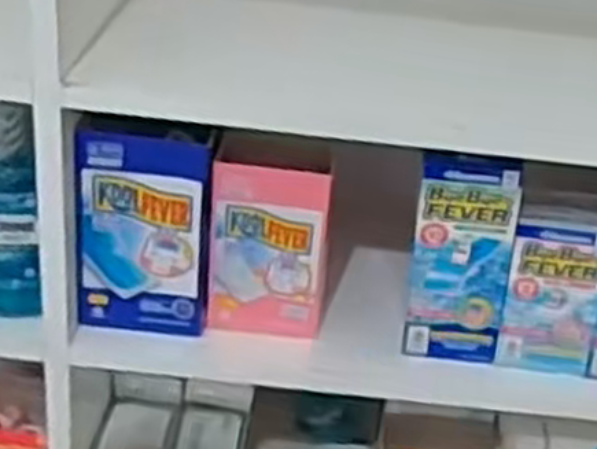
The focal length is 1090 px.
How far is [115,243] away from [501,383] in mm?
321

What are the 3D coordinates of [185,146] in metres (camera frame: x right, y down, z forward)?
(-0.081, -0.058, 0.800)

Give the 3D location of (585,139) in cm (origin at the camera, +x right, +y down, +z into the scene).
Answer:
(21.1, -6.2, 78.0)

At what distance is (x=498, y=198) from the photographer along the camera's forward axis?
2.569ft

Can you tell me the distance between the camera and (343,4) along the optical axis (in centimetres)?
95.9

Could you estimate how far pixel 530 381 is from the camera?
86.1 cm

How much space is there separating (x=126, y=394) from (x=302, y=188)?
0.311 m

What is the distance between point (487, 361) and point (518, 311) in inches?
2.17

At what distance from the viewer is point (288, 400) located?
3.638 ft

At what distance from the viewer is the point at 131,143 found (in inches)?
31.38

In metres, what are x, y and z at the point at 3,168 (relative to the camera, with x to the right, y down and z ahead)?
(-0.213, -0.042, 0.813)

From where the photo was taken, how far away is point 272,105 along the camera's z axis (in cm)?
80.5

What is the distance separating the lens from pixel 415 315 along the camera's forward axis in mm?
840

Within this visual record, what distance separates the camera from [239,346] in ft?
2.865

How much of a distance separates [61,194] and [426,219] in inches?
10.35

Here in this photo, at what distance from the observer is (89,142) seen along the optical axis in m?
0.795
